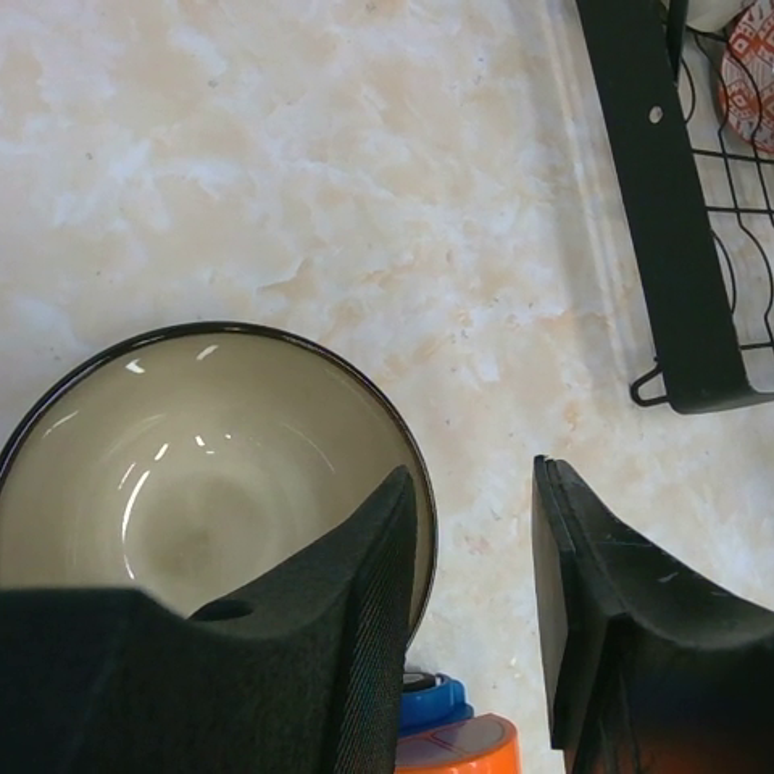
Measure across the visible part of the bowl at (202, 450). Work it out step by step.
True size ≈ 12.5 cm
Edge pixels: (3, 450), (432, 489)
Size in pixels = √((432 − 3)² + (489 − 450)²) = 431 px
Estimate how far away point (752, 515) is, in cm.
42.8
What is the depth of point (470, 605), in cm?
31.3
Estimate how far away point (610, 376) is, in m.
0.39
